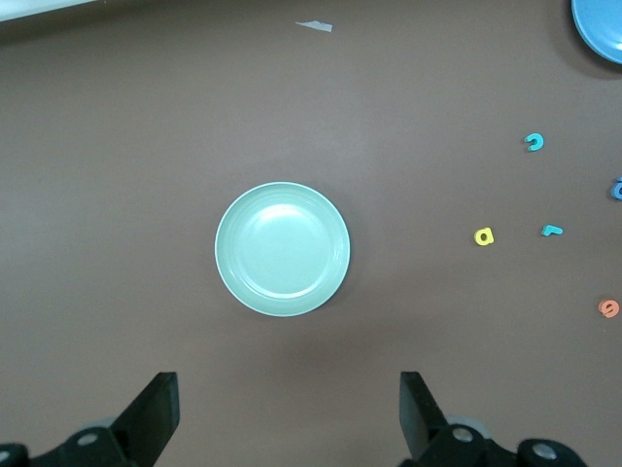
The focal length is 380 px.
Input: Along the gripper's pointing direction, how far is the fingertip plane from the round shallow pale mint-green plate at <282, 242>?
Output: approx. 40.5 centimeters
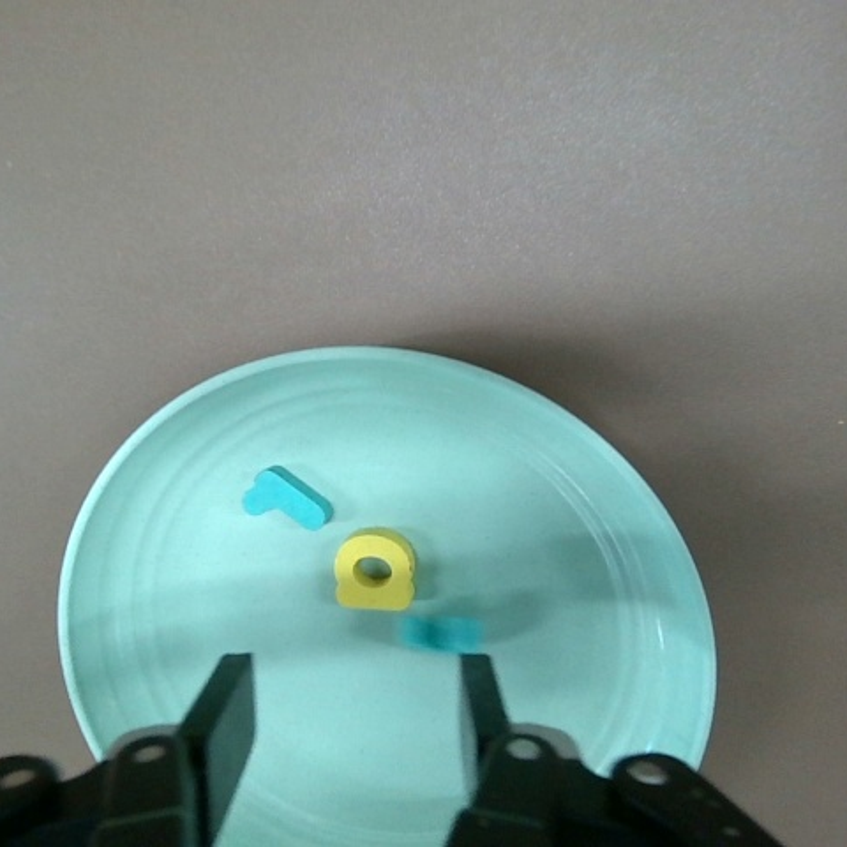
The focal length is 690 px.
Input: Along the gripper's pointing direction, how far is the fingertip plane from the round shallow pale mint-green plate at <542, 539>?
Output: approx. 4.1 centimeters
